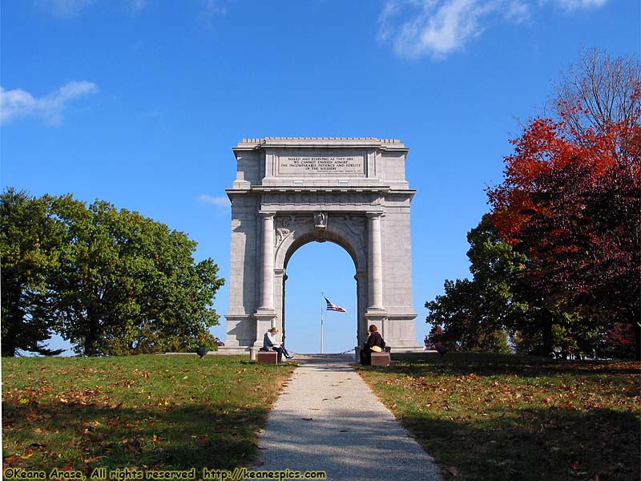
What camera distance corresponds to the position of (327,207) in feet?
121

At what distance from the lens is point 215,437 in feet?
29.3

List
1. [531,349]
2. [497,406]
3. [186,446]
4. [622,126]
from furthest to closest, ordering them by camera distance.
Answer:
[531,349] → [622,126] → [497,406] → [186,446]

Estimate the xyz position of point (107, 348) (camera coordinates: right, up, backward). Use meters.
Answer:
(-13.42, -6.80, -37.78)

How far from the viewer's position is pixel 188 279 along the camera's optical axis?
38906 mm

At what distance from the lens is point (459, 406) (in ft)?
40.4

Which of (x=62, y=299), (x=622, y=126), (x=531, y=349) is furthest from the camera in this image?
(x=531, y=349)

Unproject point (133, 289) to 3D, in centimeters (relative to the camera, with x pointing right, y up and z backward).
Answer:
(-1140, -300, -3650)

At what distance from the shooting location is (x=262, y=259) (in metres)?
36.5

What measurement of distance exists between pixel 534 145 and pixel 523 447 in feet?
67.6

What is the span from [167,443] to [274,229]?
29.0 metres

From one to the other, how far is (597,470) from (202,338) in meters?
33.3

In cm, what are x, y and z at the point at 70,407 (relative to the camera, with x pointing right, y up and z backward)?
(-461, -309, -1106)

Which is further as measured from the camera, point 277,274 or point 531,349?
point 531,349

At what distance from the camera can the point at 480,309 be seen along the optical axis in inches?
1489

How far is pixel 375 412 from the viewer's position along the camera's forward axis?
1184 cm

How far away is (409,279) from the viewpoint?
37.0m

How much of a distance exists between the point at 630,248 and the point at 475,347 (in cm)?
3214

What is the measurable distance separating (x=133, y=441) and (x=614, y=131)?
72.5 feet

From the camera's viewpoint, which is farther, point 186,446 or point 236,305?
point 236,305

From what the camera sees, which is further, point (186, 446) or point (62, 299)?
point (62, 299)

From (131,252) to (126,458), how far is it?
31.3 meters

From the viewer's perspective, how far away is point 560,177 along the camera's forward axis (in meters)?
18.9
